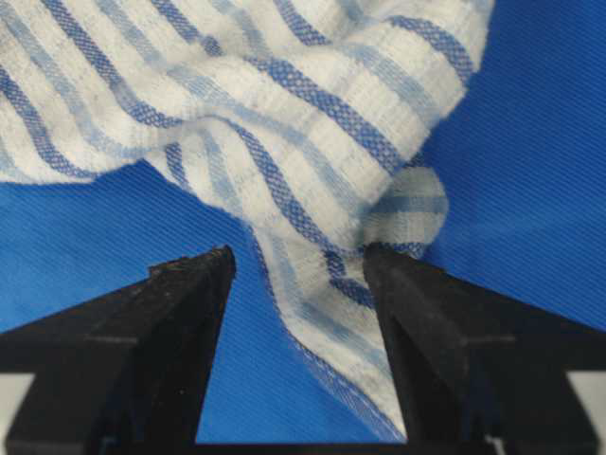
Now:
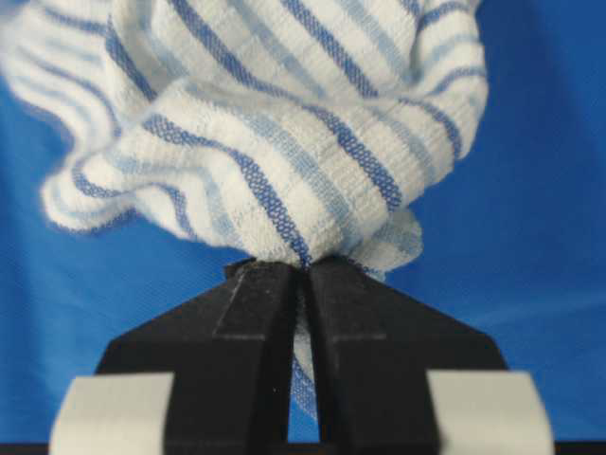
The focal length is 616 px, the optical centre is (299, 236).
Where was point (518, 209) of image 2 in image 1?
[552, 84]
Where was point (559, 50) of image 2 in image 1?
out of view
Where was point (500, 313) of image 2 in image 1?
[525, 215]
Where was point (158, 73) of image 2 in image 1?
out of view
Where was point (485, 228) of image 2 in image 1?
[509, 109]
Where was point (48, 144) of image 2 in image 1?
out of view
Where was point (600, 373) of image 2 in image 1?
out of view
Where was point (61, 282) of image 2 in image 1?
out of view
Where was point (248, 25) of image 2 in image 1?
out of view
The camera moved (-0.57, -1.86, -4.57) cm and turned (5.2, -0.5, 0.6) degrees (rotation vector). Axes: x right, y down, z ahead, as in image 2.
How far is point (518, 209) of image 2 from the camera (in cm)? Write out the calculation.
Same point in image 1: (552, 84)
Lens distortion: small
With the camera's turn undone = (552, 84) rotated by (-5.2, 0.5, -0.6) degrees = (552, 139)
Shift in y = 139 - 209 = -70 px
Pixels from centre = 139 - 236 = -97 px
Depth = (focal length * move down - pixels from centre * move ahead) / shift = (616 * (-1.86) - (-97) * (-4.57)) / (-70) = (-1145.76 - 443.29) / (-70) = -1589.05 / (-70) = 22.7 cm
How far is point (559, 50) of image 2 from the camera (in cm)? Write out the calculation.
Same point in image 1: out of view, so can't triangulate
Estimated depth ~ 23.7 cm
